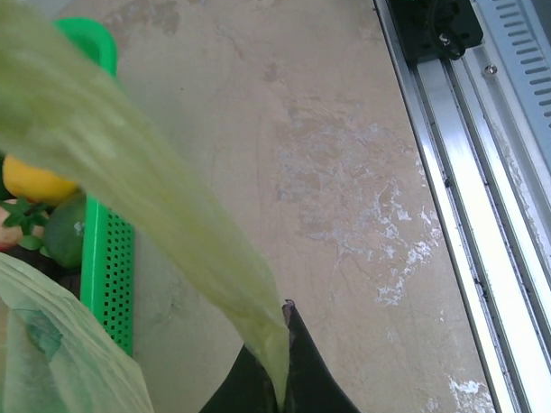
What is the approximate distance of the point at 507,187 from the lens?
0.942 ft

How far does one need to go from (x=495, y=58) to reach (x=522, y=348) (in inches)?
9.80

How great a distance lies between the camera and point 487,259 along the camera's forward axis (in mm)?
275

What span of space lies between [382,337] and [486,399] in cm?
7.8

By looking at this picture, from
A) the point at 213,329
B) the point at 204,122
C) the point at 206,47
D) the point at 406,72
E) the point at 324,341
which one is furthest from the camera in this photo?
the point at 206,47

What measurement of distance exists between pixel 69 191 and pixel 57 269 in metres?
0.079

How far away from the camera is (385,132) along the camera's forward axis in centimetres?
32.5

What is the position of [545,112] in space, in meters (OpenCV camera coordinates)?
(0.230, -0.080, 0.297)

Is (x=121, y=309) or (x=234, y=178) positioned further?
(x=234, y=178)

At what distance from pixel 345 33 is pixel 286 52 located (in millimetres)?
65

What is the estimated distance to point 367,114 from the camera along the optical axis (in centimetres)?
33.4

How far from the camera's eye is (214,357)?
301mm

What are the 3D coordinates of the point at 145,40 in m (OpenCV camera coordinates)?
(-0.164, -0.210, 0.436)

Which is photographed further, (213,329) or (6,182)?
(6,182)

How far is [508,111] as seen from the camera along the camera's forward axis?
0.996 feet

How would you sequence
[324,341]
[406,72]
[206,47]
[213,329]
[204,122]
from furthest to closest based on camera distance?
[206,47], [204,122], [406,72], [213,329], [324,341]

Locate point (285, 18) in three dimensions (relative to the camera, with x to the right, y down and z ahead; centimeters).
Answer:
(1.1, -21.3, 39.2)

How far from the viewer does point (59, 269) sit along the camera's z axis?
1.055 ft

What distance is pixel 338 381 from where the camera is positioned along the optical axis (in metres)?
0.274

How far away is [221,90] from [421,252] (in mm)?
262

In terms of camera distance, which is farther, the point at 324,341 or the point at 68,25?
the point at 68,25

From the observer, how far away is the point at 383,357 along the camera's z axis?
27.1 cm

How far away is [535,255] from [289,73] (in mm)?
275
